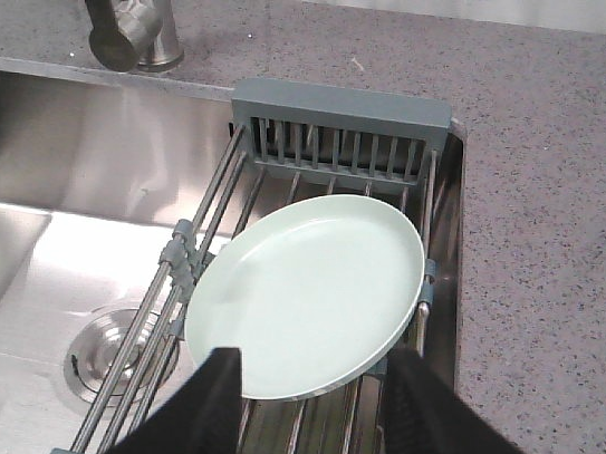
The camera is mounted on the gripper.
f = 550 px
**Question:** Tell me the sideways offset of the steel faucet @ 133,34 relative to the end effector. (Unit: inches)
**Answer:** About 5.5 in left, I think.

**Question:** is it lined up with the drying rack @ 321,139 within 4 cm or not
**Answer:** yes

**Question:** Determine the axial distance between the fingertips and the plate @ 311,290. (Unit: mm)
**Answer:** 246 mm.

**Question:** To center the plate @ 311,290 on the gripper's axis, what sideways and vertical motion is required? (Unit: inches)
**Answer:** It's 0.1 in left and 3.8 in down.

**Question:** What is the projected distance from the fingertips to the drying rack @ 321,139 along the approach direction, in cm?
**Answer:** 37.4 cm forward.

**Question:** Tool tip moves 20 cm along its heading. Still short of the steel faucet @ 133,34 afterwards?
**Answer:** yes

